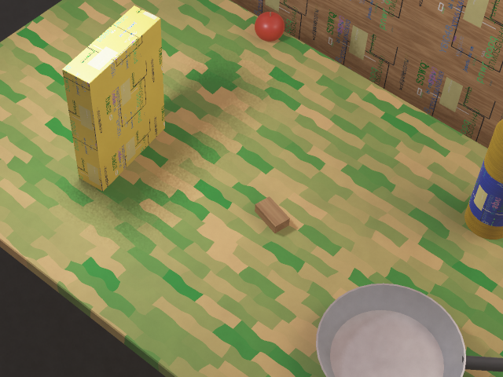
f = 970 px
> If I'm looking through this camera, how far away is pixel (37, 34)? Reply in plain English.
Estimated at 2.02 m.
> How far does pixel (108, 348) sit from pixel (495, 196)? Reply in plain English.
Straight line: 1.22 m.
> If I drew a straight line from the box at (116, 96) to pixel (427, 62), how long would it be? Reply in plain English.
Estimated: 0.84 m.
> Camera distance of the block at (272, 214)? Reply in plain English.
1.73 m.
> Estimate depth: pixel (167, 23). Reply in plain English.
About 2.06 m.
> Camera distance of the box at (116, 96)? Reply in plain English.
1.65 m.
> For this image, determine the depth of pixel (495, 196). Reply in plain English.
It's about 1.65 m away.
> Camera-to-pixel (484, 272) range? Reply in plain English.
Approximately 1.70 m.
